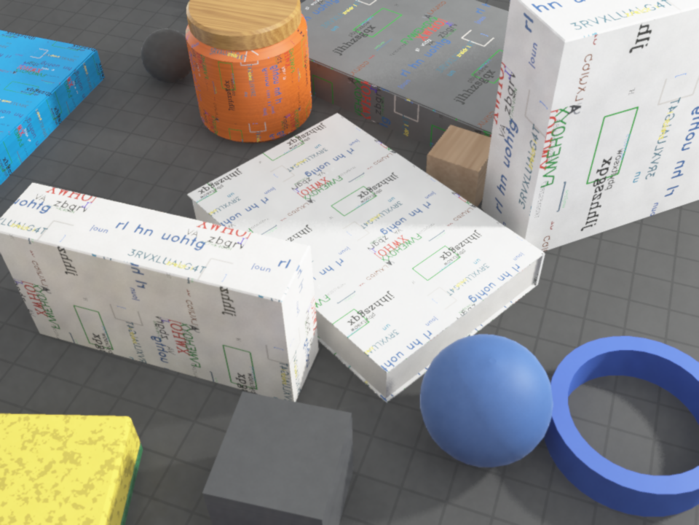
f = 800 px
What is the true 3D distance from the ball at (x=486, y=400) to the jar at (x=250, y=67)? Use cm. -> 30cm
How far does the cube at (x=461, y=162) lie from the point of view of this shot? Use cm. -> 53cm
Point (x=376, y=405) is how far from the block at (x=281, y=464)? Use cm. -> 10cm
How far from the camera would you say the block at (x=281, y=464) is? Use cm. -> 36cm
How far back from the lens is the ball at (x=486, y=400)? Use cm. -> 37cm
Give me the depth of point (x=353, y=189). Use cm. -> 52cm
